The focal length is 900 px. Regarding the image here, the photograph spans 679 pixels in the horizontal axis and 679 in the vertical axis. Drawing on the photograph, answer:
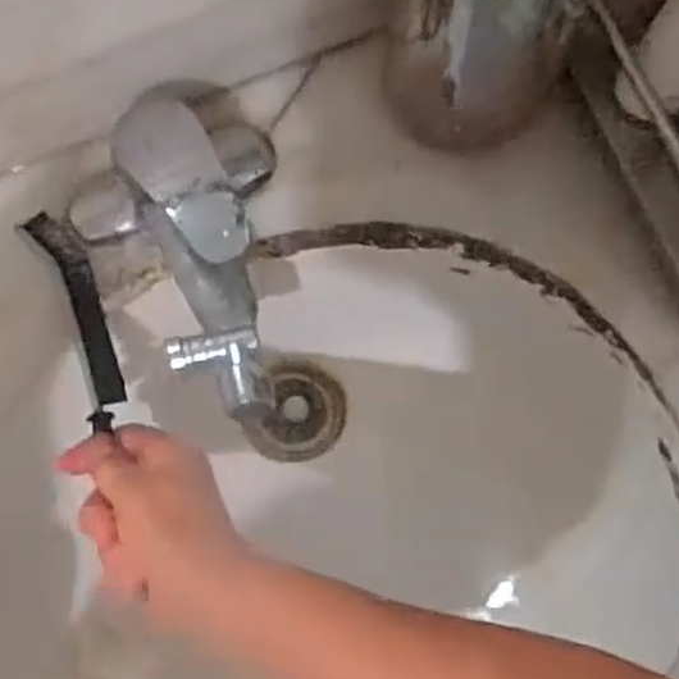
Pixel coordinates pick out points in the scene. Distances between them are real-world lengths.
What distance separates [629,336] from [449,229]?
11.9cm

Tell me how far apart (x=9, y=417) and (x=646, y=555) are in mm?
391

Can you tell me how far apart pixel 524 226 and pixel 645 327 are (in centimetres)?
8.8

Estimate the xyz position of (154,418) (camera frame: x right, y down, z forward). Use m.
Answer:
(-0.134, 0.057, 0.643)

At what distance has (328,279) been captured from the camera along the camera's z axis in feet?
1.918

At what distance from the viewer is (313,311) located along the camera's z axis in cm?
59.5

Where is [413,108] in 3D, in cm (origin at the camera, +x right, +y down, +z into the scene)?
(4.2, -13.5, 52.8)

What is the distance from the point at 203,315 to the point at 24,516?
0.596ft

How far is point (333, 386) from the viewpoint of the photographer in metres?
0.663

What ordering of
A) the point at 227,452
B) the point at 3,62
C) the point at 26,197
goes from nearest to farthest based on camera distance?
the point at 3,62
the point at 26,197
the point at 227,452

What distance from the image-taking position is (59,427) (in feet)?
1.804

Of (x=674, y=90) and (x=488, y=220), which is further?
(x=488, y=220)

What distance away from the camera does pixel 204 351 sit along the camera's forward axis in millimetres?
420

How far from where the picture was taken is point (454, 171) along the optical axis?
0.538 m

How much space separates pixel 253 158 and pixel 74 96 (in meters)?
0.107

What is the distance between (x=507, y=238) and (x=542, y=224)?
0.021 meters

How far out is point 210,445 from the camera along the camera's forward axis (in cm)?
65.8

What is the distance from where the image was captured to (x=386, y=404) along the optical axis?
652mm

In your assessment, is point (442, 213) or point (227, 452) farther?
point (227, 452)

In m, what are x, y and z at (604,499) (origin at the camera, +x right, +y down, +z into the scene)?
(0.169, 0.102, 0.598)

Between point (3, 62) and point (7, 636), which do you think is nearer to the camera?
point (3, 62)

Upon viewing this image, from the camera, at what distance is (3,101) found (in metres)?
0.468

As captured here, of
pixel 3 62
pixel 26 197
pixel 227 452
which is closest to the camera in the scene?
pixel 3 62
